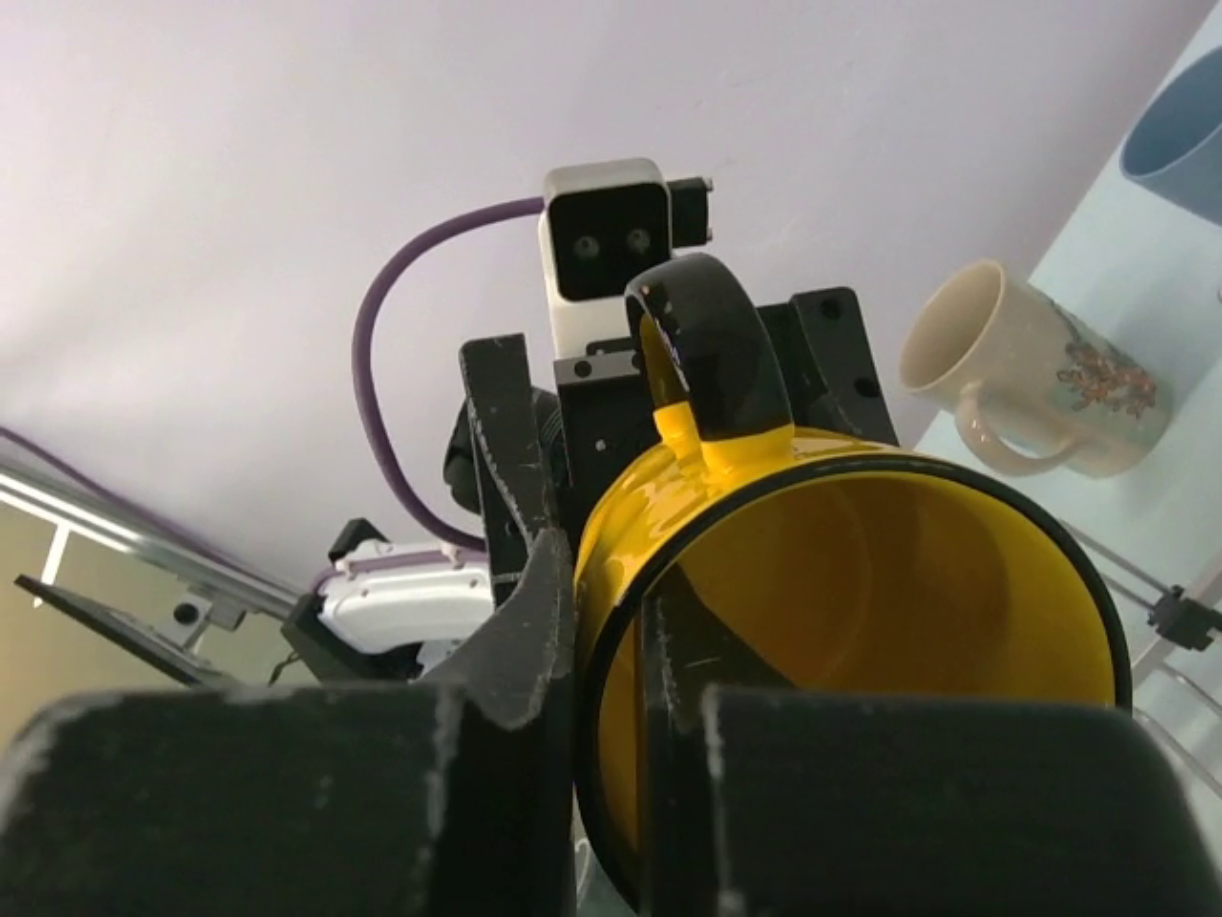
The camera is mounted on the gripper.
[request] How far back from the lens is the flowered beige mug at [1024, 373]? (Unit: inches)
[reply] Roughly 16.6 in
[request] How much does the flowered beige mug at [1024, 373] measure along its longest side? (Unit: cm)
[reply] Roughly 15.8 cm
